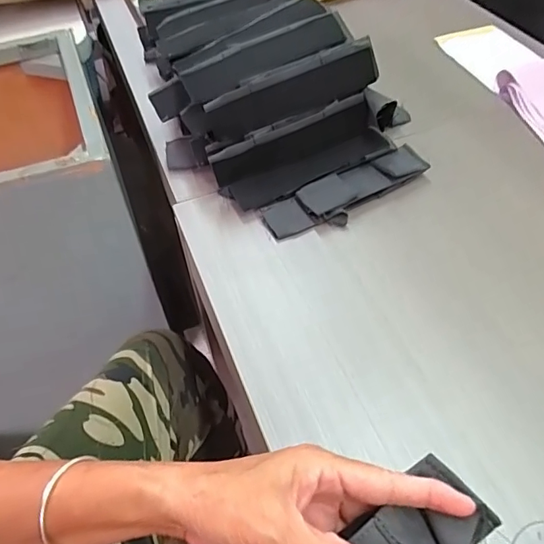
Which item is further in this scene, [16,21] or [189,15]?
[16,21]

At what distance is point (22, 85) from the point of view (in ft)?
2.860

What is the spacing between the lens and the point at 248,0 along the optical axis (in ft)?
2.088

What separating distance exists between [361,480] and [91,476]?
153mm

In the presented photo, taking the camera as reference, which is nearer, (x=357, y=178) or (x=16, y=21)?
(x=357, y=178)

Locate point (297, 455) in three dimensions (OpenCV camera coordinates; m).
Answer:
(0.013, 0.100, 0.260)

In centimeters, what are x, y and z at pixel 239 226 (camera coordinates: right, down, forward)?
(-3.7, -5.0, 53.0)

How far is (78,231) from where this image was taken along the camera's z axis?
2.200 feet

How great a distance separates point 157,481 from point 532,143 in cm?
56.6

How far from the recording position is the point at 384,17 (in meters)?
0.810

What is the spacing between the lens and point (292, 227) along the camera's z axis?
51.4 centimetres

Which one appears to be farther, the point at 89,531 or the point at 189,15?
the point at 189,15

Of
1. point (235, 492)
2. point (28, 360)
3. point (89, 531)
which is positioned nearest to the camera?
point (235, 492)

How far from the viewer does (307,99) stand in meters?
0.519

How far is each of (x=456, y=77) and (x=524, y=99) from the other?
0.107 meters

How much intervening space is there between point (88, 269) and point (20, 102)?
406 millimetres

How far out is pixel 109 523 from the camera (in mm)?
267

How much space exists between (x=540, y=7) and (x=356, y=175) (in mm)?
1534

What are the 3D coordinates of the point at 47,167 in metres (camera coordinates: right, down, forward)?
(-0.289, -0.135, 0.604)

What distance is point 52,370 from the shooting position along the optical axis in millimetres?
746

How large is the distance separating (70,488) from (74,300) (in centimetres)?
50.4

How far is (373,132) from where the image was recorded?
55.3cm

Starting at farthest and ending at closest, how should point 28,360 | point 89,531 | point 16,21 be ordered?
point 16,21
point 28,360
point 89,531
